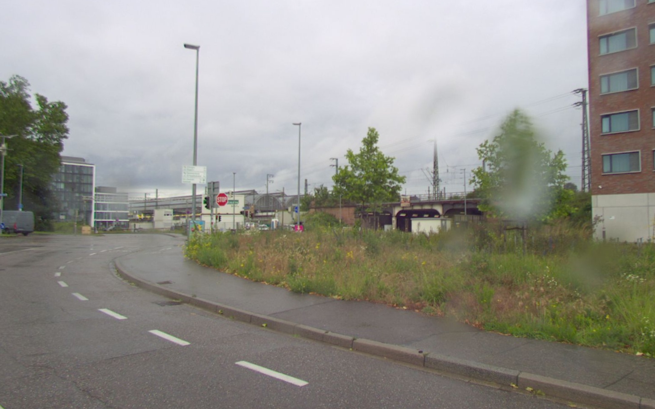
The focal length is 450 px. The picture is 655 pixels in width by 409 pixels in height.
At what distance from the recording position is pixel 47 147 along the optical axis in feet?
225

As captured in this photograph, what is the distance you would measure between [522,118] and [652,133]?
74.5ft

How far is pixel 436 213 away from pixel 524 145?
59.7 m

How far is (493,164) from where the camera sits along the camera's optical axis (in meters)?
16.7

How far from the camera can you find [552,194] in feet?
48.4

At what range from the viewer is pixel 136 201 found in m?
70.6

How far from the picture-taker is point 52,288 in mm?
9604

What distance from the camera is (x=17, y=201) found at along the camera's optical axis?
6797 centimetres

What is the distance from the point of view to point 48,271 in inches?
501

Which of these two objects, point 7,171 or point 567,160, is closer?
point 567,160

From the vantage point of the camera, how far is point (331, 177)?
961 inches

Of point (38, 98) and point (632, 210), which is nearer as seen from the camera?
point (632, 210)

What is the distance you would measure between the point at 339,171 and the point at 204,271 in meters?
13.6

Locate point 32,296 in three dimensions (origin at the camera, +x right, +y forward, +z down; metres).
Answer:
(-5.41, 8.51, 1.64)

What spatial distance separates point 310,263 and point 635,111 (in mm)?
32246

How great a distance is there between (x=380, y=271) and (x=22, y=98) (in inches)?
2846

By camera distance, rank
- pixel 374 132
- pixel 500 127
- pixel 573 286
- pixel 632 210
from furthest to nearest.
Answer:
pixel 632 210 > pixel 374 132 > pixel 500 127 > pixel 573 286

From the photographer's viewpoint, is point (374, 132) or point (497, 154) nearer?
point (497, 154)

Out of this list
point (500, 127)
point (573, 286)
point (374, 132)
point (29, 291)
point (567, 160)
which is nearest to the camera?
point (573, 286)

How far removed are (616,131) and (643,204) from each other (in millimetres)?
5692

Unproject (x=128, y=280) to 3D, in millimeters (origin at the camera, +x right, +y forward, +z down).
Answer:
(-4864, 11277, 1803)

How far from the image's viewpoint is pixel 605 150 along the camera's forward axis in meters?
33.9

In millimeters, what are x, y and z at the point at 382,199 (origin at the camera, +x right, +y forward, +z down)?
(2811, 23211, -241)
